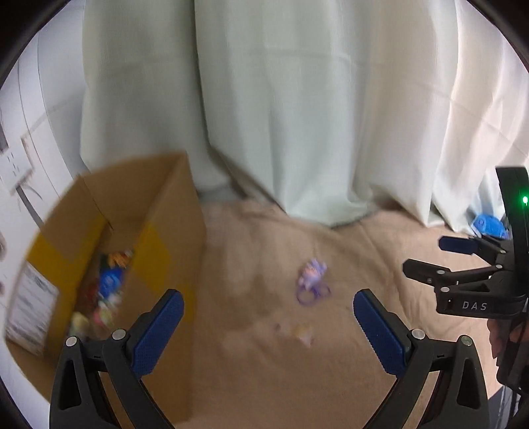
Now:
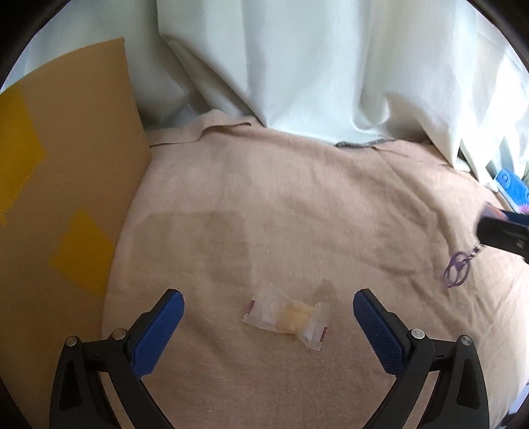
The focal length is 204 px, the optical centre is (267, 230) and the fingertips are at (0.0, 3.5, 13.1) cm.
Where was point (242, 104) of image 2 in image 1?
[269, 197]
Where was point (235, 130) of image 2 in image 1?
[264, 215]
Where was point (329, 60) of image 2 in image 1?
[330, 155]
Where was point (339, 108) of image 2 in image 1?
[336, 191]
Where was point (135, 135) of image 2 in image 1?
[198, 220]
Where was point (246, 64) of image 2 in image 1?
[272, 173]
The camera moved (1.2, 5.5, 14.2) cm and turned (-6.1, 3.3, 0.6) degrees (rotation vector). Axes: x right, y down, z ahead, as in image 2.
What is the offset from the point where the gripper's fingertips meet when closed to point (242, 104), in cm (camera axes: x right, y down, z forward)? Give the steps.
Same point in image 1: (269, 197)
Lens distortion: too large to triangulate
Estimated depth ≈ 21.5 cm
Right of the camera ≈ -3.1 cm
Down from the camera ≈ -15.5 cm
Offset = (right, down, depth) - fingertips = (-3.1, -15.5, 21.5) - (0.0, 3.5, 13.1) = (-3.1, -19.0, 8.4) cm
If I closed now, would that point be between the fingertips? no
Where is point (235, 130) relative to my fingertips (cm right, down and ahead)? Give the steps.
Same point in image 1: (264, 215)
Lens distortion: too large to triangulate
Estimated depth ≈ 22.7 cm
Right of the camera ≈ -3.9 cm
Down from the camera ≈ -12.2 cm
Offset = (right, down, depth) - fingertips = (-3.9, -12.2, 22.7) - (0.0, 3.5, 13.1) = (-3.9, -15.7, 9.6) cm
If I closed now, would that point be between the fingertips? no
